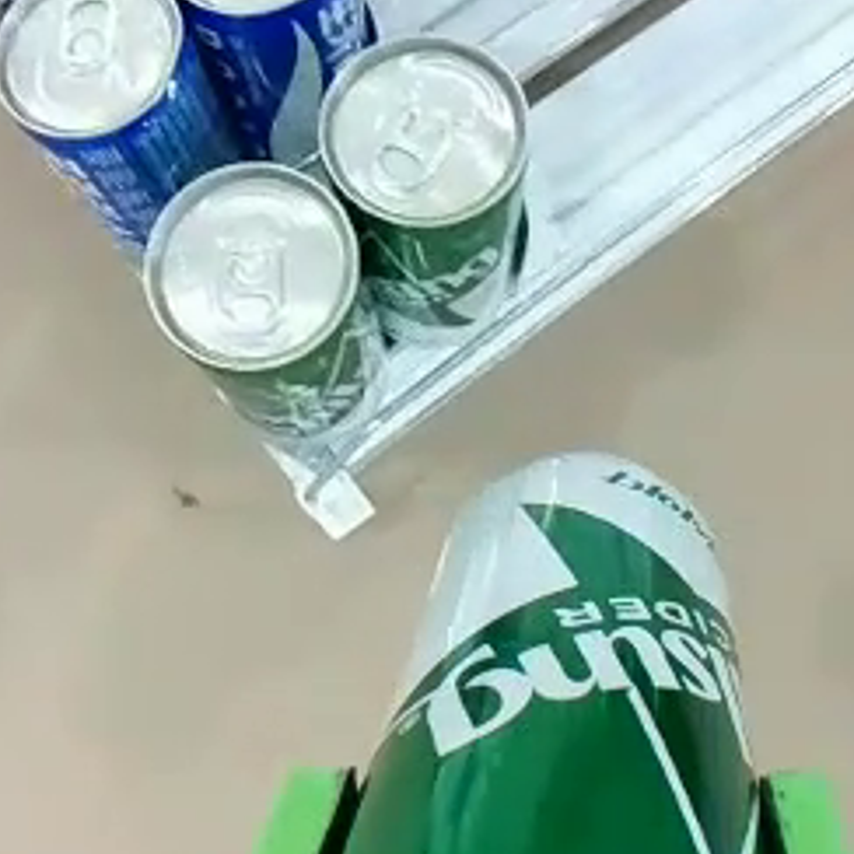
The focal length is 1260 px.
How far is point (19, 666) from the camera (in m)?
0.420
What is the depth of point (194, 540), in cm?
42.7
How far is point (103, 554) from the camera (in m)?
0.425
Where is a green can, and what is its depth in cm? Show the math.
Location: (428, 124)
Edge pixels: (337, 189), (523, 189)
Span in pixels = 523 - 337 = 186 px
True span ~ 4.5 cm
Distance from the camera = focal length * true span / span in pixels = 1260 * 4.5 / 186 = 30.5 cm
